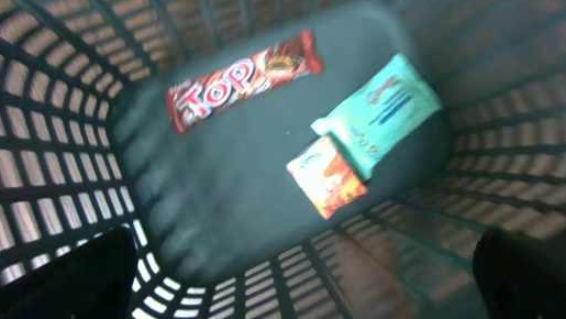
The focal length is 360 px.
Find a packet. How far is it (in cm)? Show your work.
Location: (386, 109)
Edges: (344, 148), (424, 81)
Size in pixels = sqrt((424 - 344)**2 + (148 - 81)**2) = 104 px
Physical size ~ 12.4 cm
Distance = focal length * physical size / size in pixels = 360 * 12.4 / 104 = 42.9 cm
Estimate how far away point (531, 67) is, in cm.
30.0
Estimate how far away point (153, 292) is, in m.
0.314
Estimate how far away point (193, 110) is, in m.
0.382
